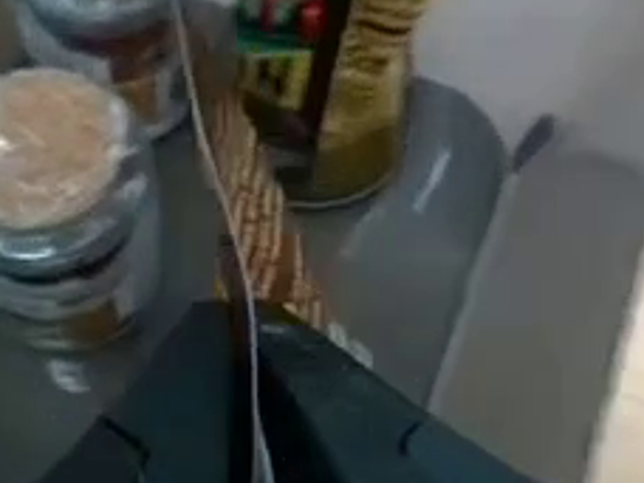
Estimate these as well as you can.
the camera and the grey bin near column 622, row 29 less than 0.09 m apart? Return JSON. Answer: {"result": false}
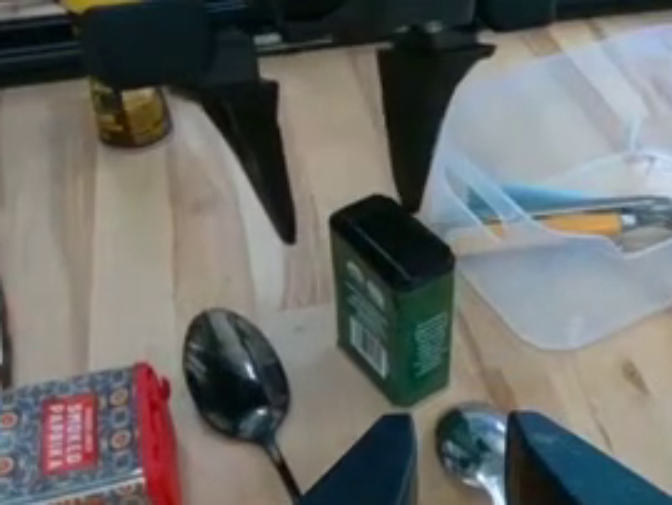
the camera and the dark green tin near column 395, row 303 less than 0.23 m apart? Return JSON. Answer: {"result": false}
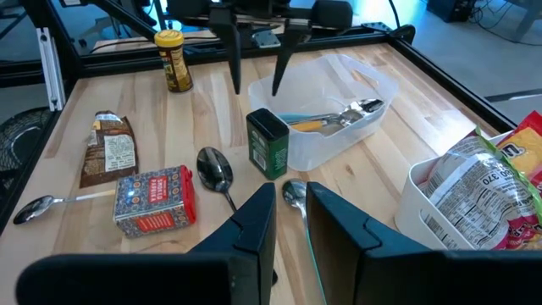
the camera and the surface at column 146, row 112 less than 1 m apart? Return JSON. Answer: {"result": true}
